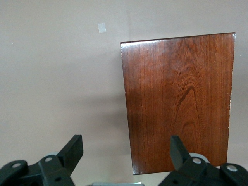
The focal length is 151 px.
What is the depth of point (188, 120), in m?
0.373
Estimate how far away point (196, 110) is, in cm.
36.8
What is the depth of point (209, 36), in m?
0.331
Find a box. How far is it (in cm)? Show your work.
Position in the image: (178, 101)
Opposite edges: (126, 108), (230, 99)
Size in the image = √((230 - 126)² + (108 - 99)²) = 104 px
Physical size ≈ 25.3 cm
Distance = focal length × physical size / size in the image = 151 × 25.3 / 104 = 36.7 cm
